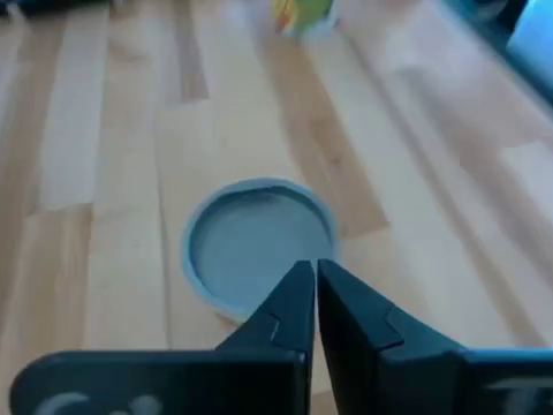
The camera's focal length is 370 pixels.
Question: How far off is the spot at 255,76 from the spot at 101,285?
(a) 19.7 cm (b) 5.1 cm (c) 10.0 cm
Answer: a

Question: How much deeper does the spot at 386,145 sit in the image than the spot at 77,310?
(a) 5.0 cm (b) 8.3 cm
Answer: a

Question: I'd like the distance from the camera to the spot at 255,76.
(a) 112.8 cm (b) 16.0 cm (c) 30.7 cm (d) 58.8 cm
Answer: c

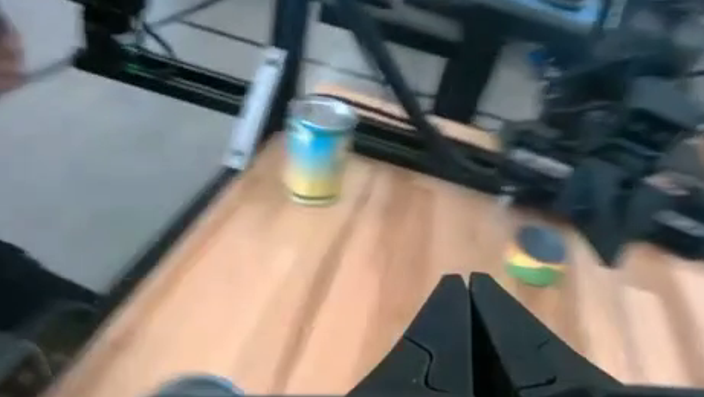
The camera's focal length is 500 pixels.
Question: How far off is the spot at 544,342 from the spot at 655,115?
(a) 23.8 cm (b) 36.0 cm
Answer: b

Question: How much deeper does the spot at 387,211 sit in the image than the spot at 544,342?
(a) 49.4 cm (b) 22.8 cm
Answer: a

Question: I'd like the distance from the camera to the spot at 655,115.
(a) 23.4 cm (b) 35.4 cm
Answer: b

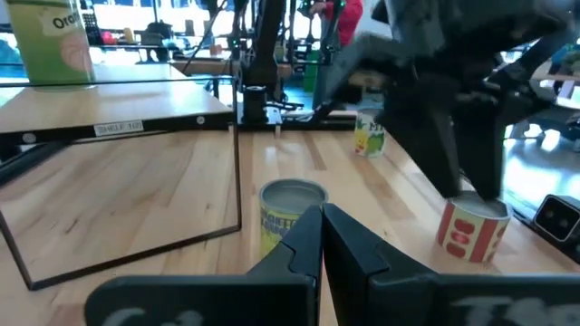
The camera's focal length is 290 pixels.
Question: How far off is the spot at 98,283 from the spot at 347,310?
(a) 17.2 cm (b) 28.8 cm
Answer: b

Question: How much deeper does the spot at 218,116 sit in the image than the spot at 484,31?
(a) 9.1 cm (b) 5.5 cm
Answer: a

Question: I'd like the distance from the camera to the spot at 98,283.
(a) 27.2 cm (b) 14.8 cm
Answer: a

